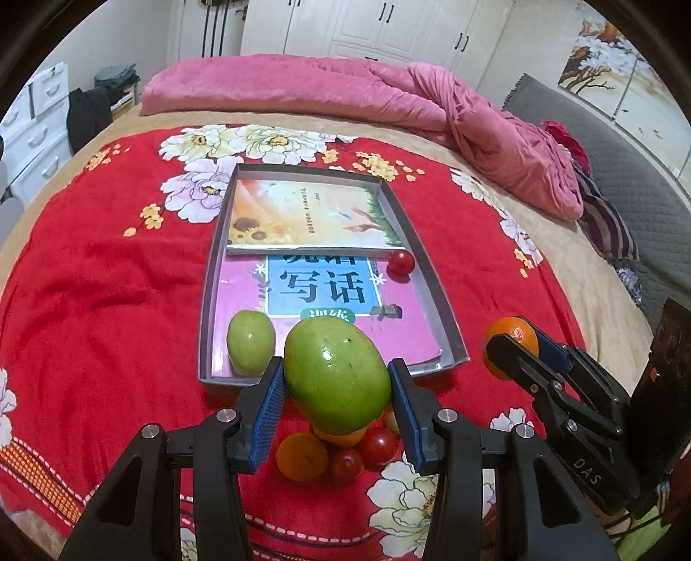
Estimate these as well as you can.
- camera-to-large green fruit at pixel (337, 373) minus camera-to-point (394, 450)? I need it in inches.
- roughly -3.3 in
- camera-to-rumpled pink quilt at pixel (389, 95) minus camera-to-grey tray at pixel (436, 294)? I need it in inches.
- roughly 13.0 in
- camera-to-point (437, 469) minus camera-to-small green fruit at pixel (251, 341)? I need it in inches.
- roughly -4.6 in
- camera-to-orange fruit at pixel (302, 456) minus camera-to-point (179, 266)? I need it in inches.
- roughly -2.9 in
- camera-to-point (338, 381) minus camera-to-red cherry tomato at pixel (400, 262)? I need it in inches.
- roughly -7.7 in
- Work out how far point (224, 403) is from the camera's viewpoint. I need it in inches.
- roughly 7.0 in
